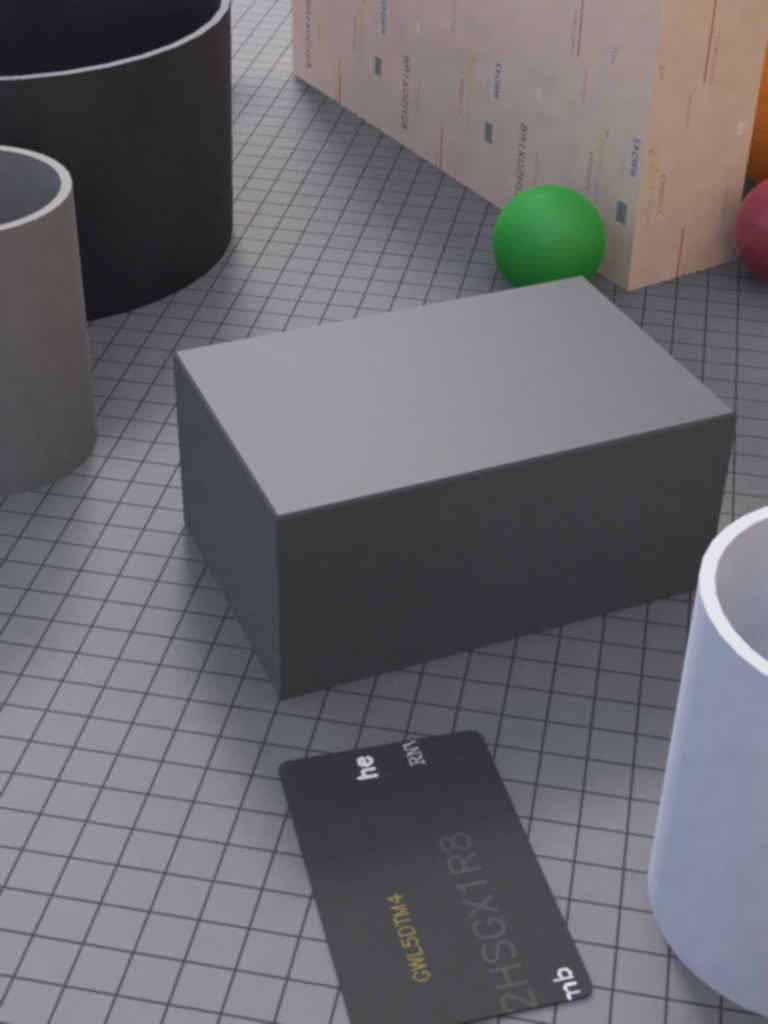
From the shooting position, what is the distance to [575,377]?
1.452 feet

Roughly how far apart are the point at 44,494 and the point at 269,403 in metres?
0.10

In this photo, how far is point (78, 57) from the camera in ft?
2.25

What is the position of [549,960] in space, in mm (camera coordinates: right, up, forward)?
(37, -100, 354)

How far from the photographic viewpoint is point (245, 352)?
0.45 metres

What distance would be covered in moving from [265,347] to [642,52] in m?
0.20

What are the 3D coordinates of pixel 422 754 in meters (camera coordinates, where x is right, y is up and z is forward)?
(0.010, -0.062, 0.406)

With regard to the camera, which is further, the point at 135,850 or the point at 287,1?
the point at 287,1

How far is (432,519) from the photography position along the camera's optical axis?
406mm

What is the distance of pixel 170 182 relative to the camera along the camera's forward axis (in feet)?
1.90

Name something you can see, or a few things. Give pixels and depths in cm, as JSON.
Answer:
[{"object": "mug", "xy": [41, 327], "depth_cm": 47.2}, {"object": "ball", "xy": [548, 237], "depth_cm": 57.9}]

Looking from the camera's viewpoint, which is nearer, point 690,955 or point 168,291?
point 690,955

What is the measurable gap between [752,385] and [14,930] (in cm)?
32.5

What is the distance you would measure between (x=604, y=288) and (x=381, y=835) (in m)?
0.30

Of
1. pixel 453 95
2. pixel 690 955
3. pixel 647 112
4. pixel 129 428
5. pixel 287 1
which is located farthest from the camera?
pixel 287 1

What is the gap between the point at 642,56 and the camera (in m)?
0.57

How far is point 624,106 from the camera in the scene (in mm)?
582

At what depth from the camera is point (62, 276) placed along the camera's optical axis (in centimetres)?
47.3
